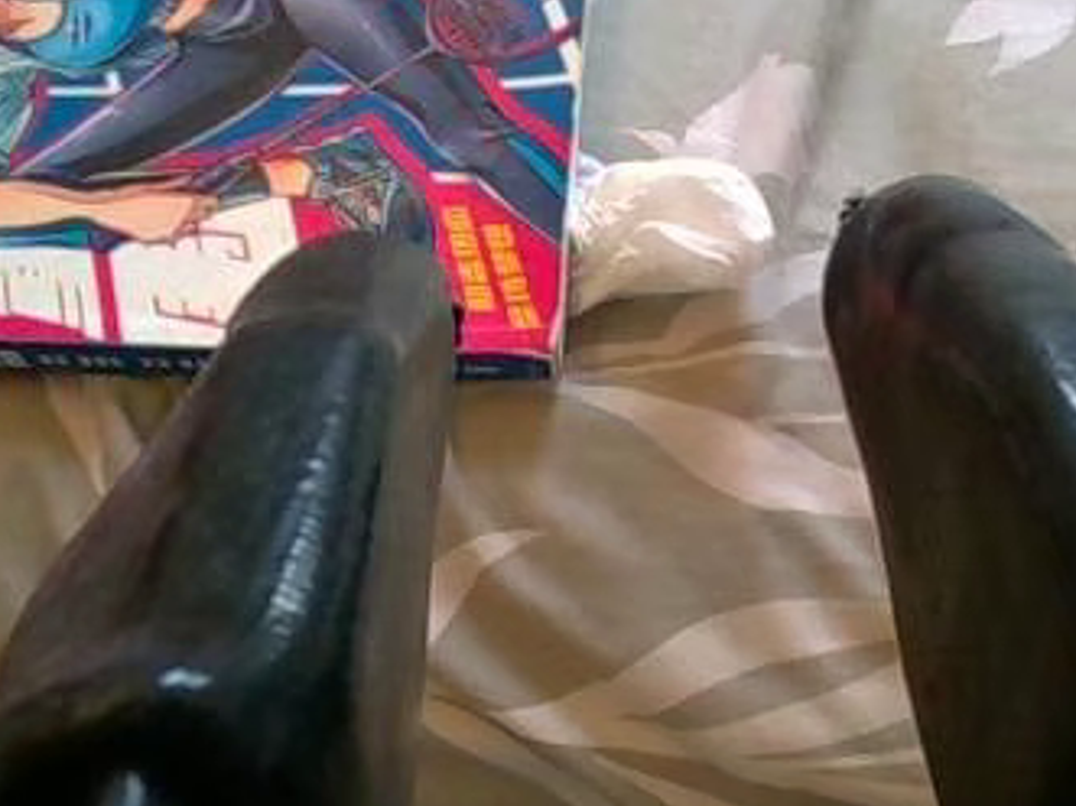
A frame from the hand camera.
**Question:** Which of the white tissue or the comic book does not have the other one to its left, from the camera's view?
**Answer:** the comic book

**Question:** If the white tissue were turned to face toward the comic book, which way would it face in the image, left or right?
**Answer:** left

